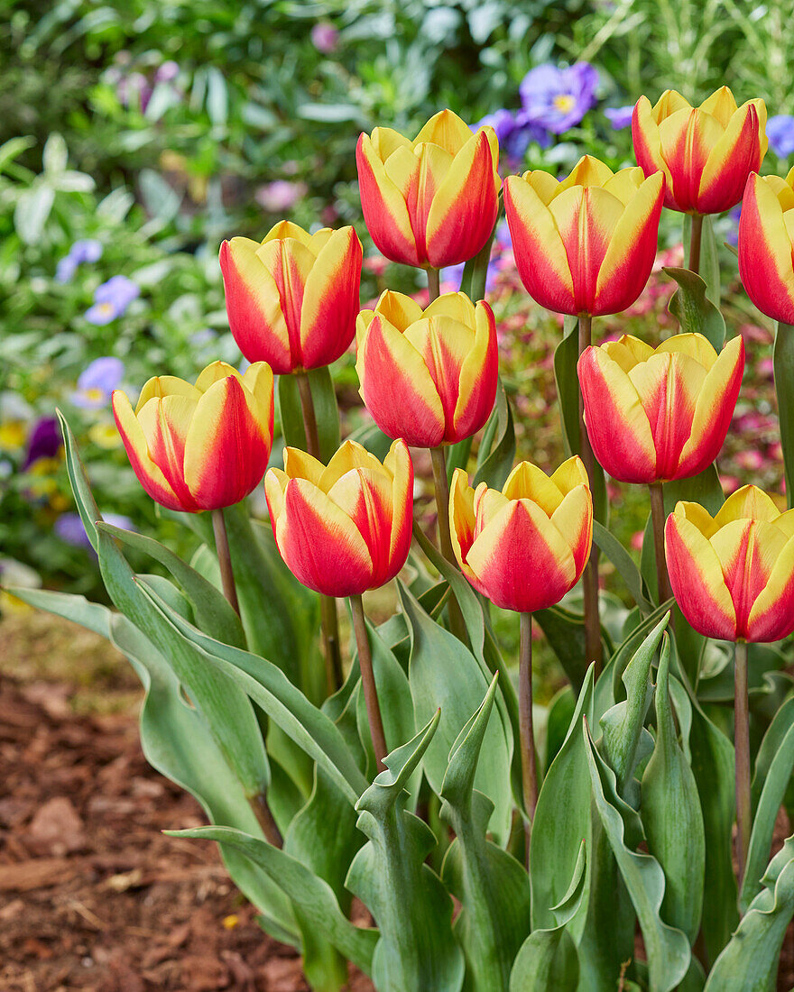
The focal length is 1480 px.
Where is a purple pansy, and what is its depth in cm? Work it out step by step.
Location: (558, 96)
Opposite edges: (524, 108), (597, 79)
Size in pixels = sqrt((597 - 524)**2 + (108 - 79)**2) = 79 px
Actual size ~ 5.3 cm
Distance = focal length * actual size / size in pixels = 1480 * 5.3 / 79 = 99.3 cm
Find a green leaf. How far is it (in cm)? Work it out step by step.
Location: (673, 816)
Opposite edges: (664, 638), (691, 941)
Size in pixels = sqrt((691 - 664)**2 + (941 - 638)**2) = 304 px
Actual size ~ 11.2 cm
Distance = focal length * actual size / size in pixels = 1480 * 11.2 / 304 = 54.5 cm
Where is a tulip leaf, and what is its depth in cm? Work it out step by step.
Location: (180, 747)
Opposite edges: (61, 592), (297, 943)
Size in pixels = sqrt((297 - 61)**2 + (943 - 592)**2) = 423 px
Actual size ~ 18.1 cm
Distance = focal length * actual size / size in pixels = 1480 * 18.1 / 423 = 63.3 cm
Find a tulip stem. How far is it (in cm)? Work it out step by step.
Location: (595, 552)
Opposite edges: (583, 314), (597, 676)
Size in pixels = sqrt((597 - 583)**2 + (676 - 314)**2) = 362 px
Actual size ~ 14.3 cm
Distance = focal length * actual size / size in pixels = 1480 * 14.3 / 362 = 58.5 cm
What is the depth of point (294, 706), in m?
0.54
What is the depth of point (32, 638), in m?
1.15
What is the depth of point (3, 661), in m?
1.12
